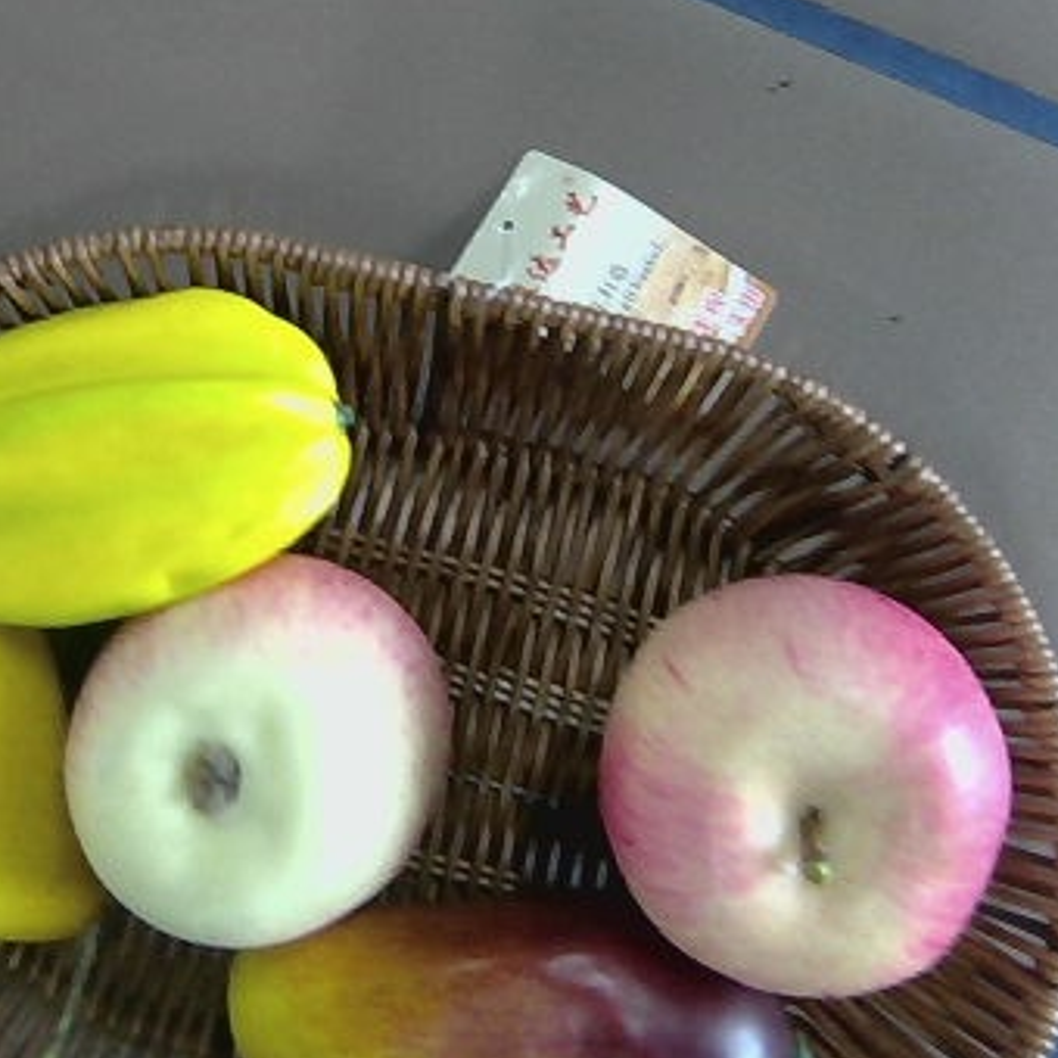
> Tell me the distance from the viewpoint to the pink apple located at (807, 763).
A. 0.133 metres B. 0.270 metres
B
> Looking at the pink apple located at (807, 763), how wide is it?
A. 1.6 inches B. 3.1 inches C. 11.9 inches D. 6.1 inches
B
